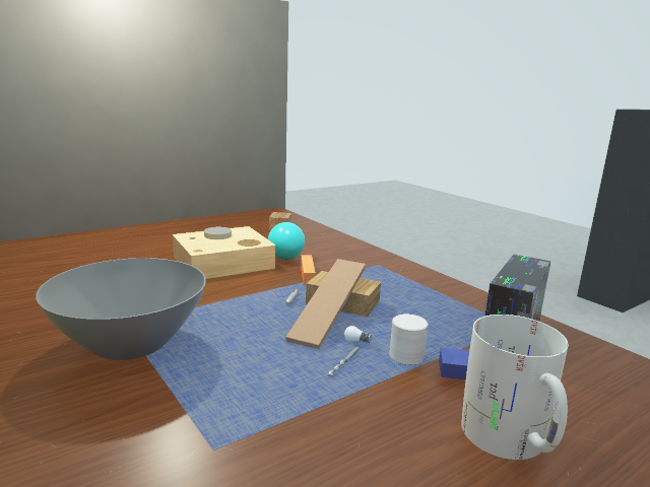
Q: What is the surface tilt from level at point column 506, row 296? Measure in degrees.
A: 90
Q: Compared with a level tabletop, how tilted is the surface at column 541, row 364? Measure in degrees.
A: 90
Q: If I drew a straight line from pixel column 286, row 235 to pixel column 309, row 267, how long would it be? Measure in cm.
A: 9
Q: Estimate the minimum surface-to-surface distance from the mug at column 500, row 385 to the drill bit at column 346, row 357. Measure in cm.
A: 14
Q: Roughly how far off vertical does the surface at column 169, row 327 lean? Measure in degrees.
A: 33
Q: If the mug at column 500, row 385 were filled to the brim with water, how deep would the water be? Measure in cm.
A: 9
